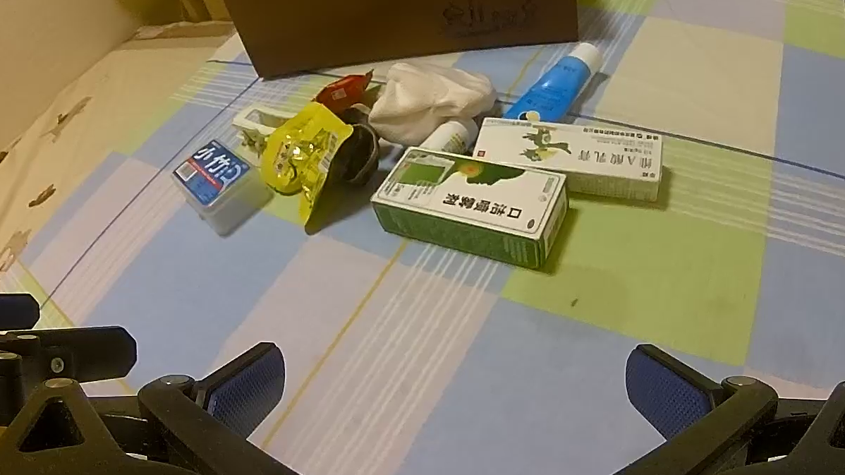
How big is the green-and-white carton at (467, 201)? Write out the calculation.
True span ~ 11.9 cm
Opposite edges: (386, 180), (560, 225)
Apparent span = sqrt((560 - 386)**2 + (225 - 180)**2) = 180 px
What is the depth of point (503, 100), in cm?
43.8
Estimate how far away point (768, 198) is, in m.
0.321
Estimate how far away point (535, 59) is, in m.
0.469
